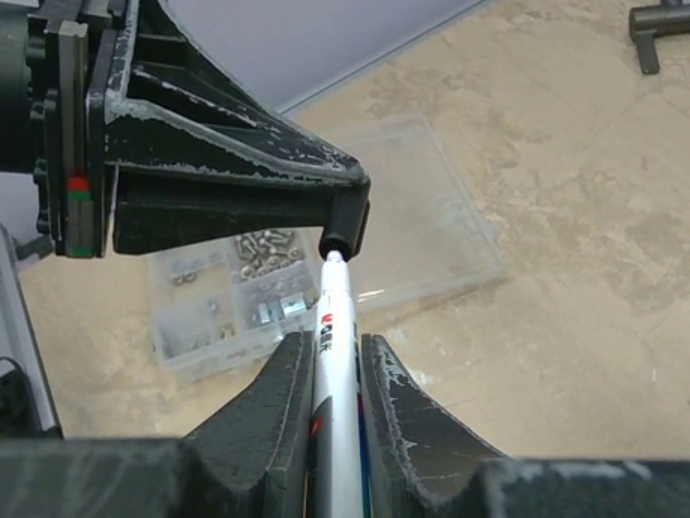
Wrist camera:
Give me the depth of the surface at (x=365, y=493). Use centimetres. Leave out the unit.

11

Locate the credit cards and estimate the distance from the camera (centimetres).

not found

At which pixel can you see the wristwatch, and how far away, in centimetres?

no wristwatch in view

Checking: how far is the surface at (x=449, y=317) from my camera right now in centimetres? Leave out the unit.

49

Is the surface at (x=654, y=292) farther from the camera than the small black cap? Answer yes or no.

yes

